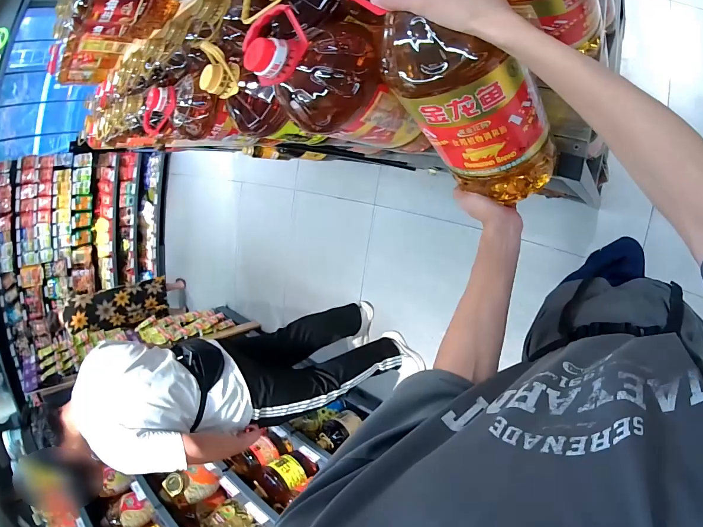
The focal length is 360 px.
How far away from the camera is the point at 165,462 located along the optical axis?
0.786 metres

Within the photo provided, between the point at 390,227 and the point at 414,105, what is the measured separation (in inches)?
53.38

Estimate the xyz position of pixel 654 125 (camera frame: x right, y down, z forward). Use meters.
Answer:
(0.192, -0.100, 0.165)

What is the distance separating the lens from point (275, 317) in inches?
102.11

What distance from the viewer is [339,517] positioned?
0.190 meters

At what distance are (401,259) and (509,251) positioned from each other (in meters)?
1.262

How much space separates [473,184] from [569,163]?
0.164 metres

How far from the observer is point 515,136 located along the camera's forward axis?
1.170 feet

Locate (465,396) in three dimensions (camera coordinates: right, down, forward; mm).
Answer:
(113, 135, 338)

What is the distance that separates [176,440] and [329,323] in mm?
941

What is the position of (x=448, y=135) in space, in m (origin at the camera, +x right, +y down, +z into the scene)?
(0.103, -0.146, 0.382)

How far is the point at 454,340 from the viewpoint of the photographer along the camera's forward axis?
0.414 metres

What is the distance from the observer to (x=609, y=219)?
107.2 cm

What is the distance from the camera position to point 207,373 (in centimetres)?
105.6

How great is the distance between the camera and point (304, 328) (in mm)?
1575

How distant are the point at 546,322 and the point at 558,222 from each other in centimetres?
98.0

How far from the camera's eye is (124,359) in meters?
0.919
